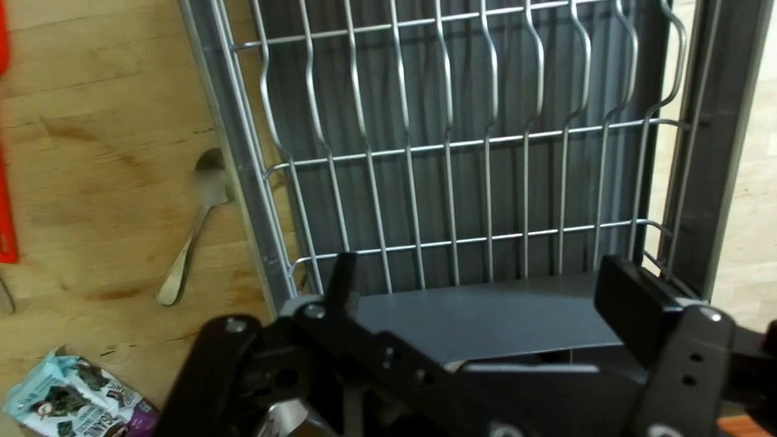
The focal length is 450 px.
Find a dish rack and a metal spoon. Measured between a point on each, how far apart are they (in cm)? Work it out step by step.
Dish rack: at (438, 125), depth ≈ 34.3 cm
Metal spoon: at (211, 178), depth ≈ 38.9 cm
Difference across the image ≈ 19.7 cm
Depth difference = 38.9 − 34.3 = 4.6 cm
Total distance = √(difference across the image² + depth difference²) = √(19.7² + 4.6²) = 20.2 cm
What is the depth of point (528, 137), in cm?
34.9
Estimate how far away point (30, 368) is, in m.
0.489
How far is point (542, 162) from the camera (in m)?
0.363
